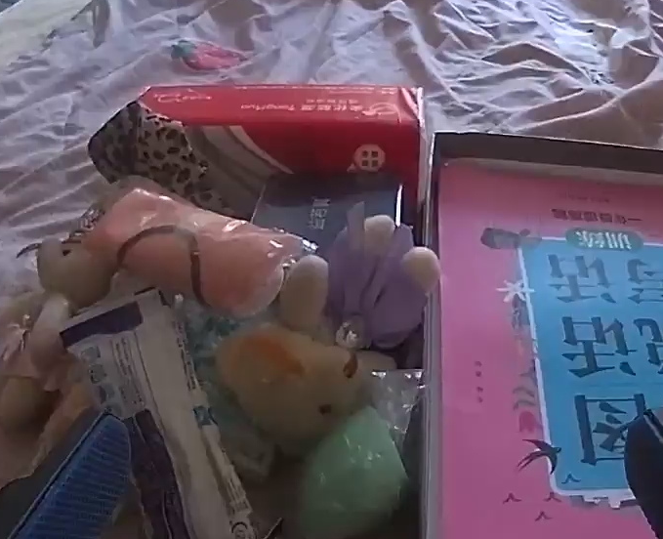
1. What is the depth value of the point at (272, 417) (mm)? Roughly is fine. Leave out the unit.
229
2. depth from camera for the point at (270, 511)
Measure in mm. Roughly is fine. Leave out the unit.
238
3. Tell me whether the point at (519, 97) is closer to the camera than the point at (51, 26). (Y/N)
Y
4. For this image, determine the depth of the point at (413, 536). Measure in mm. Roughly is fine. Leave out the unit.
225
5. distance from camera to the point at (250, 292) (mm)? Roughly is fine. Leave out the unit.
223
